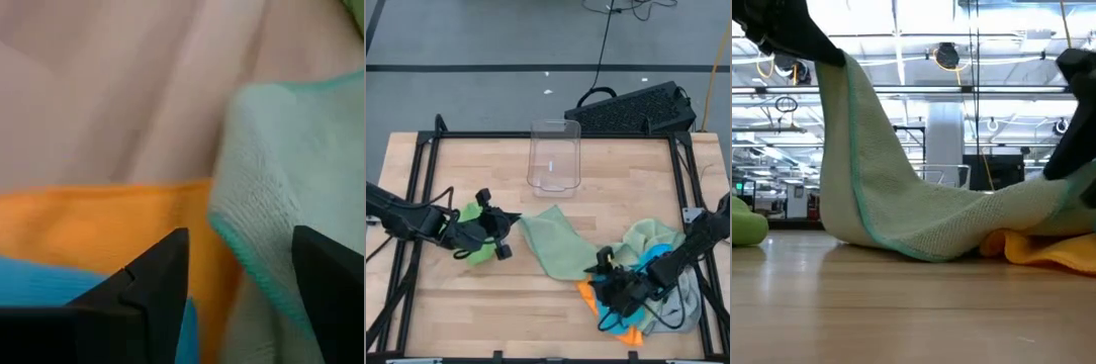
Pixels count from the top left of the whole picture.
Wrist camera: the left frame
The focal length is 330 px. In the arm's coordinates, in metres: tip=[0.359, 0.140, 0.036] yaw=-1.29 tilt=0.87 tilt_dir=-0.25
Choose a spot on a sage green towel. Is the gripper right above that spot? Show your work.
Sage green towel: pixel (232, 217)
Spot straight below the gripper: (236, 240)
Offset right in the image ≈ -0.001 m
Offset up in the image ≈ 0.009 m
Image right, in the arm's axes = (cos(yaw), sin(yaw)) = (cos(-1.29), sin(-1.29)) = (0.277, -0.961)
Image up, in the arm's axes = (-sin(yaw), cos(yaw)) = (0.961, 0.277)
Move = offset right × image right + offset up × image up = -0.001 × (0.277, -0.961) + 0.009 × (0.961, 0.277) = (0.008, 0.003) m
Goal = tip + move = (0.359, 0.140) + (0.008, 0.003) = (0.367, 0.143) m
Distance to move = √(0.008² + 0.003²) = 0.009 m
Lined up (within 0.02 m)? 0.009 < 0.02, so yes
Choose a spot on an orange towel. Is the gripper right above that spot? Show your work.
Orange towel: pixel (87, 227)
Spot straight below the gripper: (236, 240)
Offset right in the image ≈ -0.041 m
Offset up in the image ≈ 0.008 m
Image right, in the arm's axes = (cos(yaw), sin(yaw)) = (cos(-1.29), sin(-1.29)) = (0.277, -0.961)
Image up, in the arm's axes = (-sin(yaw), cos(yaw)) = (0.961, 0.277)
Move = offset right × image right + offset up × image up = -0.041 × (0.277, -0.961) + 0.008 × (0.961, 0.277) = (-0.004, 0.042) m
Goal = tip + move = (0.359, 0.140) + (-0.004, 0.042) = (0.355, 0.182) m
Distance to move = √((-0.004)² + 0.042²) = 0.042 m
Lined up (within 0.02 m)? 0.042 ≥ 0.02, so no
